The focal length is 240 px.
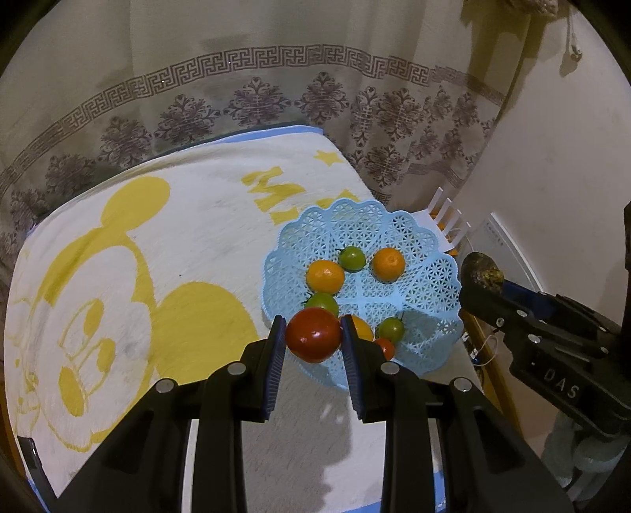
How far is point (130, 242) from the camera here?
0.288 metres

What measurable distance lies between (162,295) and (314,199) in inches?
9.59

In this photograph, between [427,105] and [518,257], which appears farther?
[518,257]

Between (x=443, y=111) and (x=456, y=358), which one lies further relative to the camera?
(x=443, y=111)

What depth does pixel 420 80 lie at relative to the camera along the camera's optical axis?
14.96 inches

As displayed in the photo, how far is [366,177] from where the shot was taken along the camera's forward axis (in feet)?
2.165

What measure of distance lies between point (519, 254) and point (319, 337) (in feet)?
2.968

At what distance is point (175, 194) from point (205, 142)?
189mm

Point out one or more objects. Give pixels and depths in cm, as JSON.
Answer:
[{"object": "large red tomato", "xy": [314, 335], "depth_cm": 10.9}, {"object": "white towel", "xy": [189, 244], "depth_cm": 29.6}, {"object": "brown fruit", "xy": [480, 272], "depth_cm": 13.1}, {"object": "light blue lattice basket", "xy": [418, 244], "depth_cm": 27.7}]

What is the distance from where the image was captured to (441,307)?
0.242 metres

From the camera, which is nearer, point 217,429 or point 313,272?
point 217,429

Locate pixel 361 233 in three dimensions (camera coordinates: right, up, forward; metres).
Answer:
(0.061, 0.033, 0.297)

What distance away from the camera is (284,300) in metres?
0.238

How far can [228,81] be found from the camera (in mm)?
361

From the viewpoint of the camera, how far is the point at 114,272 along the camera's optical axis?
26.2 centimetres

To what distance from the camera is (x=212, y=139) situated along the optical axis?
0.458 m

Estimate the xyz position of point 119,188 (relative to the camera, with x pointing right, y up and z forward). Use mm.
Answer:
(-378, 141, 345)

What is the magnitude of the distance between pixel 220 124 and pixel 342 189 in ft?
1.068
